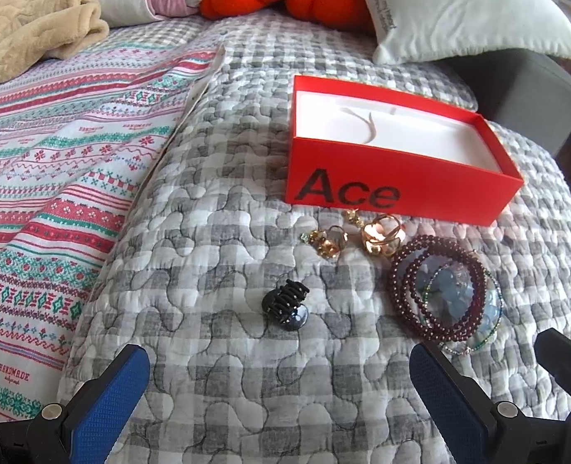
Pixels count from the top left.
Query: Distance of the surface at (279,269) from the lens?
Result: Close to 181 millimeters.
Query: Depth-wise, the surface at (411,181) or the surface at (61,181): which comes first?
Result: The surface at (411,181) is closer.
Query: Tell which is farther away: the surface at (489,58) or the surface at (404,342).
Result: My answer is the surface at (489,58).
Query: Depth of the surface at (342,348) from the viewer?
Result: Roughly 154 millimeters.
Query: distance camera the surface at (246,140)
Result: The camera is 259 millimeters from the surface at (246,140).
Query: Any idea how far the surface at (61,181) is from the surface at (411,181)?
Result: Somewhere around 356 millimeters.
